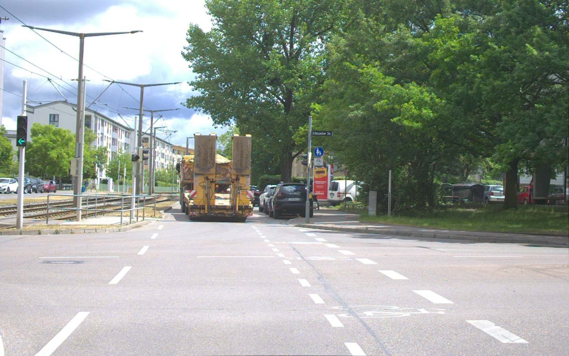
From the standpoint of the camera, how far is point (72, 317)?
427 inches

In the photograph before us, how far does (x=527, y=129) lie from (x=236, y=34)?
49008 millimetres

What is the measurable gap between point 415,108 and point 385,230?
281 inches

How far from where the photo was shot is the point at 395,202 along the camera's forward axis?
145 feet

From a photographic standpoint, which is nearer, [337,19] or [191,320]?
[191,320]

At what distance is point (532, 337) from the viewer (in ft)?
32.0

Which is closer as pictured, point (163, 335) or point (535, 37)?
point (163, 335)

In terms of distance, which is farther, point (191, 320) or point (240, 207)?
point (240, 207)

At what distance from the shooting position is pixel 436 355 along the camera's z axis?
876 cm

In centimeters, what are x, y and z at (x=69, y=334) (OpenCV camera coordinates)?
(-201, 150, 956)

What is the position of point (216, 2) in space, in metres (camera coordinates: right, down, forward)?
(-5.09, -13.18, 78.30)

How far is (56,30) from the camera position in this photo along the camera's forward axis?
2224 inches

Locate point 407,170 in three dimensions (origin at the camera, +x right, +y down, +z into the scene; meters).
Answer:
(5.44, -0.15, 44.37)

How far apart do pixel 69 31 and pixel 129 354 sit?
50.0 m

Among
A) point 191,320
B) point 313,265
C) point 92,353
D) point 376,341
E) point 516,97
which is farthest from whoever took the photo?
point 516,97

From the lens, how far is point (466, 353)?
8777 millimetres

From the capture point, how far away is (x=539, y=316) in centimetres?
1138

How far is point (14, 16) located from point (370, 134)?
63.4ft

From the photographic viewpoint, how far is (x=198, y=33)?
262ft

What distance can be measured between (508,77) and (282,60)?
39.8 m

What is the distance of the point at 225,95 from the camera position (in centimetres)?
7623

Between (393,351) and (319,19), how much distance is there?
7076cm

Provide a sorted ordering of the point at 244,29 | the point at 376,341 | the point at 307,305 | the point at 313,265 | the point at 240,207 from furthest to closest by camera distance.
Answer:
1. the point at 244,29
2. the point at 240,207
3. the point at 313,265
4. the point at 307,305
5. the point at 376,341
